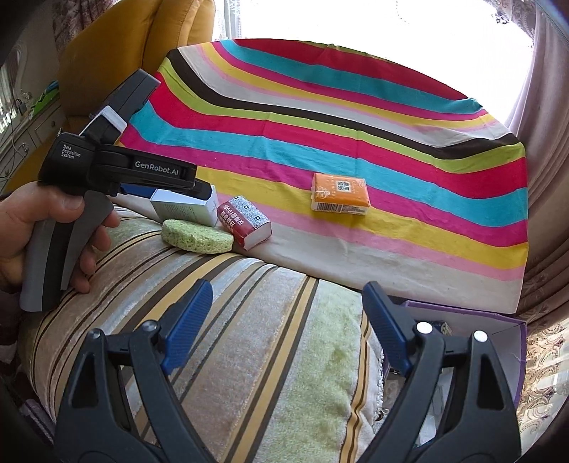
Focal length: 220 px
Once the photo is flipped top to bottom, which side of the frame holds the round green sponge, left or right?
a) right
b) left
b
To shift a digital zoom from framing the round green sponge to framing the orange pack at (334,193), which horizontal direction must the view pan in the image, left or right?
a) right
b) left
a
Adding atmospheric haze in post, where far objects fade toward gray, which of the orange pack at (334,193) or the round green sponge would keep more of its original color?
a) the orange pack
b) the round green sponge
b
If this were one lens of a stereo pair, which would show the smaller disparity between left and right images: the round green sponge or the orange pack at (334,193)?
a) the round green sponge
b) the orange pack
b
